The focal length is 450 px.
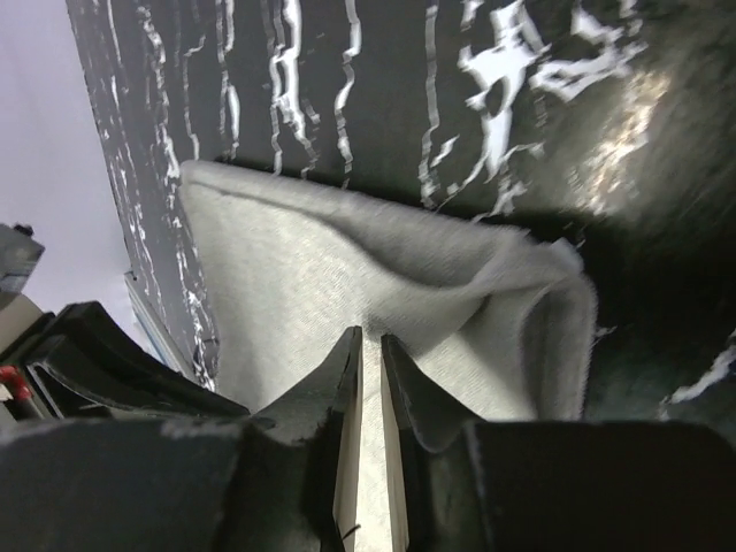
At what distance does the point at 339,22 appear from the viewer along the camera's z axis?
15.0cm

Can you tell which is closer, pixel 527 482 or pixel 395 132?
pixel 527 482

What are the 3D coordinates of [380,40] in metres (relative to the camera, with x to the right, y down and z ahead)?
(0.002, -0.075, 0.139)

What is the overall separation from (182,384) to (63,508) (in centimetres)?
27.0

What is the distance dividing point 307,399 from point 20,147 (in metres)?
0.610

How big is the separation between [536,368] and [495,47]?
0.277ft

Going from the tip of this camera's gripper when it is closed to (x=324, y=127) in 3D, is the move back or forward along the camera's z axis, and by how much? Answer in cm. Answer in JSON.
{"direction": "forward", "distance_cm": 2.6}

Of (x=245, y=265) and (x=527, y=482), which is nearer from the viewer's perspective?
(x=527, y=482)

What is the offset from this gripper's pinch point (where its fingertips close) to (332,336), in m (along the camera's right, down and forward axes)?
(-0.016, 0.006, 0.057)

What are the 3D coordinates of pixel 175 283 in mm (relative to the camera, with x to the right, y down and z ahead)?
(-201, 3, 457)

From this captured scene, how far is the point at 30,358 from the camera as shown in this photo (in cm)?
21.9

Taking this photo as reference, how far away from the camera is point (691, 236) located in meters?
0.092

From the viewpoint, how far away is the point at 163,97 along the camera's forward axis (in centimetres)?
30.4

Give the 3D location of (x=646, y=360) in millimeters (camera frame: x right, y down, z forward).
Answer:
(66, 19, 107)

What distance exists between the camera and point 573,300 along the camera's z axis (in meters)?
0.111

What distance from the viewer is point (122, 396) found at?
0.245 metres

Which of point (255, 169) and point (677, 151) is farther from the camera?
point (255, 169)

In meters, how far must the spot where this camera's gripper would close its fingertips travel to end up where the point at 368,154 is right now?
0.066

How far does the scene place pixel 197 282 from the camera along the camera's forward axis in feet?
1.284

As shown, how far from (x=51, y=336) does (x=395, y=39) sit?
0.759 ft

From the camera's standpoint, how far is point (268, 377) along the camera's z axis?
297 millimetres

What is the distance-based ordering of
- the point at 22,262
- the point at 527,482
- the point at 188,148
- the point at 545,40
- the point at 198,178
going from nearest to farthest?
the point at 527,482 → the point at 545,40 → the point at 22,262 → the point at 198,178 → the point at 188,148

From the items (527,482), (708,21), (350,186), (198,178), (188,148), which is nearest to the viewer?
(527,482)

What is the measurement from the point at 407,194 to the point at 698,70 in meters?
0.086

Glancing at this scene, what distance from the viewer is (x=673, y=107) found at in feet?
0.284

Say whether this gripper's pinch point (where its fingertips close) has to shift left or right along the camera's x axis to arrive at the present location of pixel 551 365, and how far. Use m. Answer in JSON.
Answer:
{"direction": "right", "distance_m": 0.051}

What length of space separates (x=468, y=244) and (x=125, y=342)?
0.235 m
